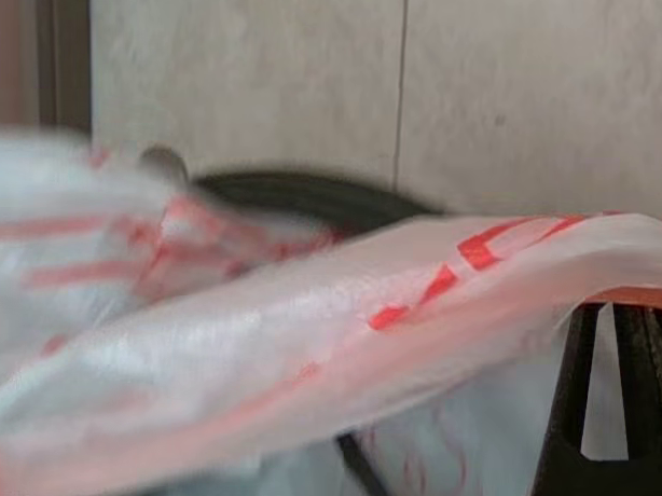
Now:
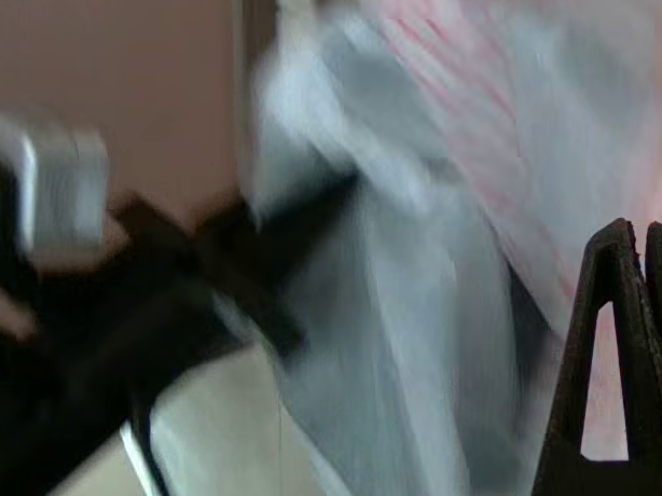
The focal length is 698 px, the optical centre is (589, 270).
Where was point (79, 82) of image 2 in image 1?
out of view
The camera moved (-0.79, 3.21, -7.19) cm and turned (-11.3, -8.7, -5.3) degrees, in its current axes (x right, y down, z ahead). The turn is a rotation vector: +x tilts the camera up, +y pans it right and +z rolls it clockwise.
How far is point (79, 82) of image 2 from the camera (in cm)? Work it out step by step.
In image 1: out of view, so can't triangulate
Estimated depth ~ 57.0 cm
